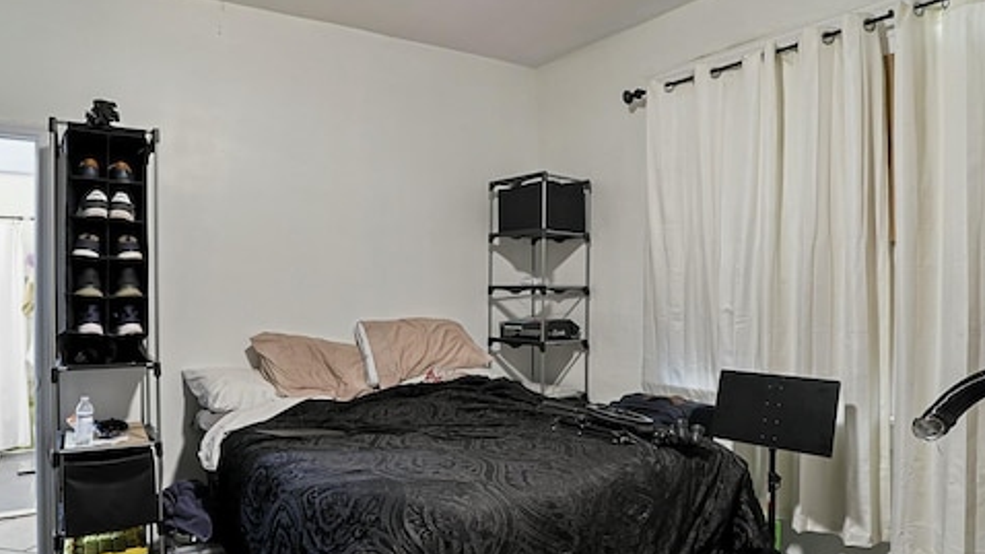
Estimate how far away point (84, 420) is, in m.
2.705
